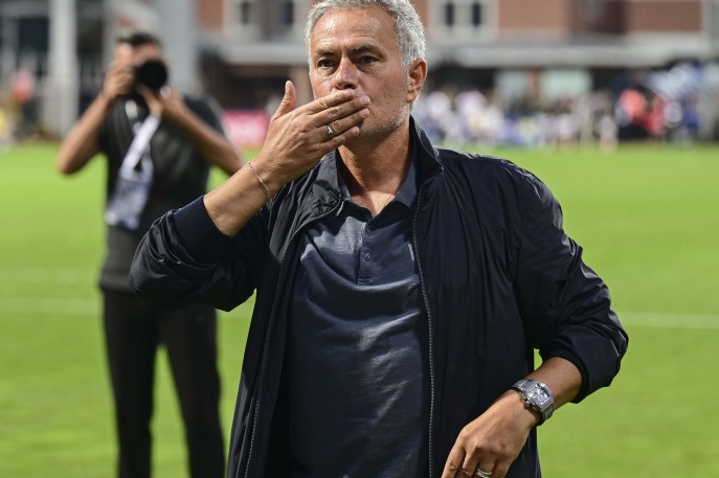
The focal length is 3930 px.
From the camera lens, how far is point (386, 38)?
8.58 meters

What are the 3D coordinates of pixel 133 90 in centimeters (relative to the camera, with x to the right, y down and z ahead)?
(-92, -61, 1608)

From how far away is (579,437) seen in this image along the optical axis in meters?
22.4

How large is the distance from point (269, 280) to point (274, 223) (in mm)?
197

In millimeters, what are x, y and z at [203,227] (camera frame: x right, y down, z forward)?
(-347, -26, 8748)

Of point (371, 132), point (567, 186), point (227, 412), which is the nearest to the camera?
point (371, 132)

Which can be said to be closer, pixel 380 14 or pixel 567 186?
pixel 380 14

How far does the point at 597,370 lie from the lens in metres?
8.87

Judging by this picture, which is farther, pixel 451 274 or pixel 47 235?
pixel 47 235

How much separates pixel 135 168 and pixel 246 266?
24.9ft

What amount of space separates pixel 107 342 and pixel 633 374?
11.3 m

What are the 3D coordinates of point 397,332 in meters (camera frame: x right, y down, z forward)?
(0.08, 0.20, 8.63)

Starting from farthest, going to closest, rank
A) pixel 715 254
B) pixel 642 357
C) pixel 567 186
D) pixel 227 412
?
pixel 567 186
pixel 715 254
pixel 642 357
pixel 227 412

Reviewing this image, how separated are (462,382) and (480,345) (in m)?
0.11

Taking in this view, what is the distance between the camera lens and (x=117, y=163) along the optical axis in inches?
665

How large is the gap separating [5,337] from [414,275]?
23637 mm

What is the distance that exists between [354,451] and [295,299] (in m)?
0.37

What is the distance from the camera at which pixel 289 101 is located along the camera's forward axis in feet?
28.2

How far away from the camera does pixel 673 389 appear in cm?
2591

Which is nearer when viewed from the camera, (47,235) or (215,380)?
(215,380)

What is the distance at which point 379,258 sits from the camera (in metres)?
8.67

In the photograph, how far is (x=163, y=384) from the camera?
27214mm

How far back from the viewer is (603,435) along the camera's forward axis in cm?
2252
